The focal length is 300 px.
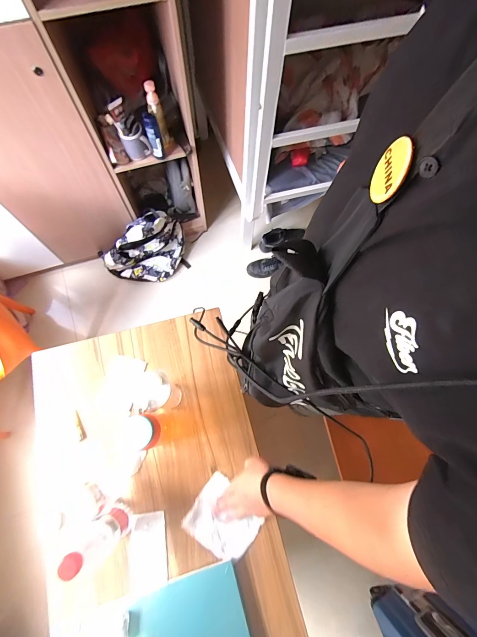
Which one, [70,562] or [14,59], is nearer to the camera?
[70,562]

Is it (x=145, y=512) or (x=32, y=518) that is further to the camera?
(x=32, y=518)

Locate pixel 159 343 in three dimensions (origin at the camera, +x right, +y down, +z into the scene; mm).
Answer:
(-205, 65, 780)

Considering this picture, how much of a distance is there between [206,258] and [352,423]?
4.351 ft

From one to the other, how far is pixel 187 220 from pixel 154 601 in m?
1.598

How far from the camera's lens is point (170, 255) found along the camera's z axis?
1.640 meters

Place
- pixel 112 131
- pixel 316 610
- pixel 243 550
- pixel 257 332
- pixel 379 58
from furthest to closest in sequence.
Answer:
pixel 379 58
pixel 316 610
pixel 112 131
pixel 243 550
pixel 257 332

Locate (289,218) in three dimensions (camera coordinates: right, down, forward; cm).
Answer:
(29.6, -57.2, 172.4)

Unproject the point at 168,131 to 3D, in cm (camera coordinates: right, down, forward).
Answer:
(-29.7, -79.6, 127.7)

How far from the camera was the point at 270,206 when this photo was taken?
4.318 feet

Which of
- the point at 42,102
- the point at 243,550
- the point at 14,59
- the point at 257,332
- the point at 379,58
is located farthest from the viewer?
the point at 379,58

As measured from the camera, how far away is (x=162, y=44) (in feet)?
3.879

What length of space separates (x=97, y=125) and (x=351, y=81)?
1155mm

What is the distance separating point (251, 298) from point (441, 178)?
1603 mm

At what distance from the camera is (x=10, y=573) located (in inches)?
50.25

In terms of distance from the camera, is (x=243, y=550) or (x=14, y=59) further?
(x=14, y=59)

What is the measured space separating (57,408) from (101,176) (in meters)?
0.985

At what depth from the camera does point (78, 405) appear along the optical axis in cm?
73.3

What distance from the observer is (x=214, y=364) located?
2.489ft

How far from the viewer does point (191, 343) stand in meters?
0.779

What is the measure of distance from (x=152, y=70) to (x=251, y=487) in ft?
5.208

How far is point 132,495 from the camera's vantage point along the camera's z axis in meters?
0.664

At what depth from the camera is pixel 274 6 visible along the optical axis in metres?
0.632
